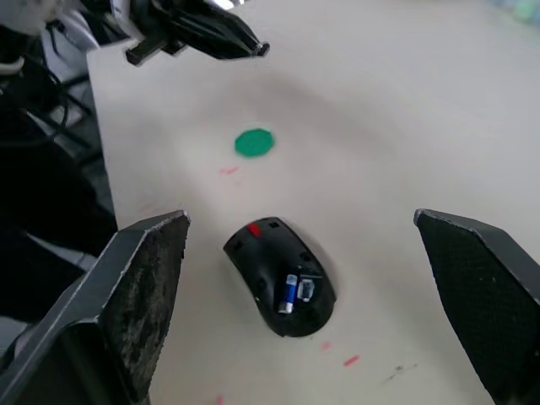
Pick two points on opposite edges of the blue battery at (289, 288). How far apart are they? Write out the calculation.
True size ≈ 2.7 cm
Edges: (284, 313), (292, 274)
Size in the image = √((292 - 284)² + (313 - 274)²) = 40 px
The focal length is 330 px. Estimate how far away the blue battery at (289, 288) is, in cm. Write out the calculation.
Depth = focal length · true size / size in the image = 330 · 2.7 / 40 = 22.3 cm
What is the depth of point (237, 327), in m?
0.246
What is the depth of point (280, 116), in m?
0.409
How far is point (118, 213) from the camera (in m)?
0.348
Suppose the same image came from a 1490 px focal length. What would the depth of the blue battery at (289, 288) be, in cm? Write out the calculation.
Depth = focal length · true size / size in the image = 1490 · 2.7 / 40 = 100.6 cm
